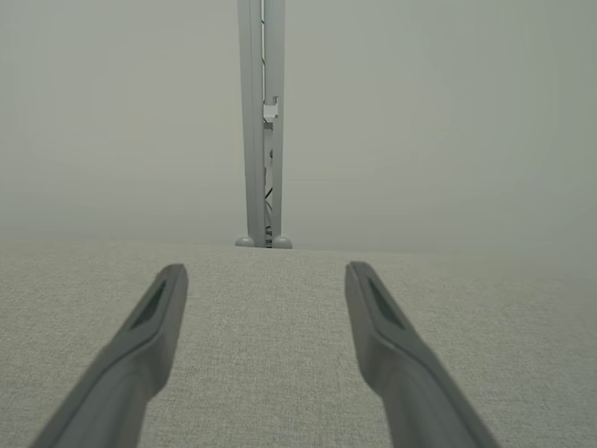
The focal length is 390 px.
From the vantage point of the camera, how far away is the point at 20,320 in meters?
0.30

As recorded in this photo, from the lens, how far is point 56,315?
0.31 metres

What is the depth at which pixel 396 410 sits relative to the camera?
76mm

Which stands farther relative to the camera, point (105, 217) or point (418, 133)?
point (105, 217)

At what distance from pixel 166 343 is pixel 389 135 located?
2.149ft

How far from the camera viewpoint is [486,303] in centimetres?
38.2

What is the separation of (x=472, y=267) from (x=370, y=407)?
0.825ft

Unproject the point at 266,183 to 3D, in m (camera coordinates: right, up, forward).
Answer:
(-0.062, 0.076, 0.734)

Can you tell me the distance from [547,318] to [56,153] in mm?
791

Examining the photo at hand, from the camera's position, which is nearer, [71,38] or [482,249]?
[71,38]

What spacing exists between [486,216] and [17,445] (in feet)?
2.43

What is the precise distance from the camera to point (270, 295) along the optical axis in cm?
36.6

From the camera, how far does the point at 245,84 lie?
0.66 meters

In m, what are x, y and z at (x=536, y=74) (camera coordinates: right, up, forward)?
(0.363, 0.229, 0.638)

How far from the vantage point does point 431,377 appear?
7.5 cm

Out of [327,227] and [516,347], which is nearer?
[516,347]

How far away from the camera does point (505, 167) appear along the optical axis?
27.42 inches

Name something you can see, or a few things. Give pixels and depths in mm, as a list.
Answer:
- metal rail (265, 166): 721 mm
